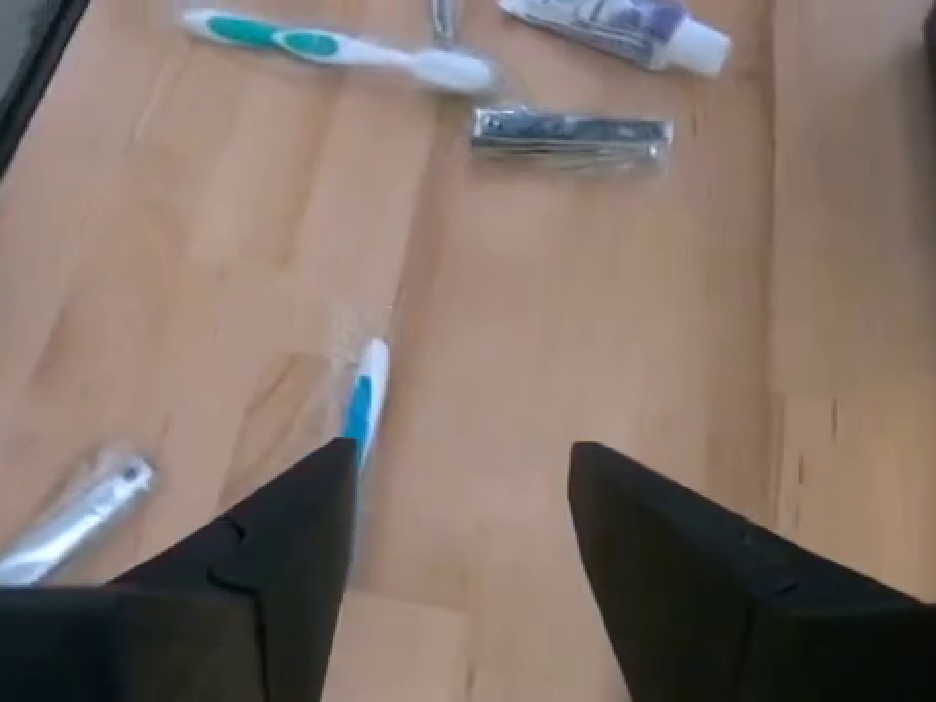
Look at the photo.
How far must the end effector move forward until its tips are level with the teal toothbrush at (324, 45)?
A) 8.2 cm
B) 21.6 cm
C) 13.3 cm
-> B)
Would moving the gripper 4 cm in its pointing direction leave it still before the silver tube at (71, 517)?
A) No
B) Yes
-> B)
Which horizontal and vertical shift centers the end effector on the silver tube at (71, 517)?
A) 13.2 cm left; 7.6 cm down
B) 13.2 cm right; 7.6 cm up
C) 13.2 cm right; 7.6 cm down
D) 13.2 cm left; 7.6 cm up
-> A)
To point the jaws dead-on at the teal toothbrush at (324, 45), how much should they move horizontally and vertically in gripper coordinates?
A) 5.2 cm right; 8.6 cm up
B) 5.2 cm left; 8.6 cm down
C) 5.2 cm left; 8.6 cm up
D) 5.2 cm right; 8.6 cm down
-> C)
